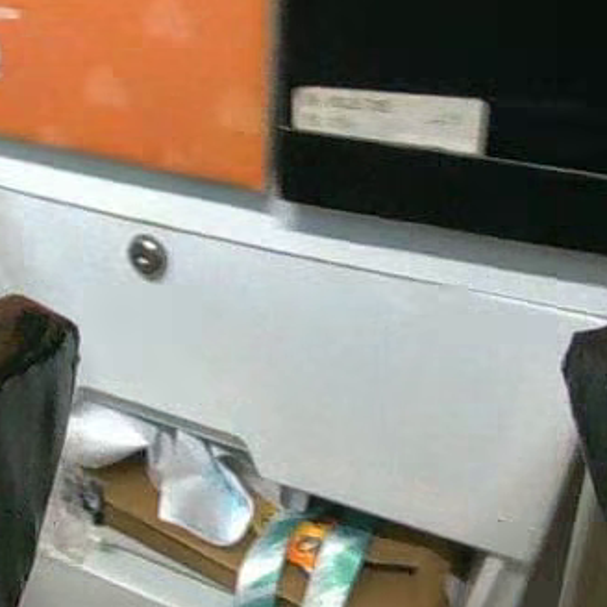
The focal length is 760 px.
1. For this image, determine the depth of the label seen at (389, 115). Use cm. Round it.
I'd say 27 cm.
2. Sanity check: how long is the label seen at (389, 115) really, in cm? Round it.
around 7 cm
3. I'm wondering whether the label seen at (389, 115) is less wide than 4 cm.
yep
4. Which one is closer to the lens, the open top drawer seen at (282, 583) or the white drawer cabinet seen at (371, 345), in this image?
Going with the white drawer cabinet.
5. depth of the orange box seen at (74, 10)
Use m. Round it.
Somewhere near 0.30 m.
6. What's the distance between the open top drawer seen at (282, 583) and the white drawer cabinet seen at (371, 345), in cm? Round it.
18 cm
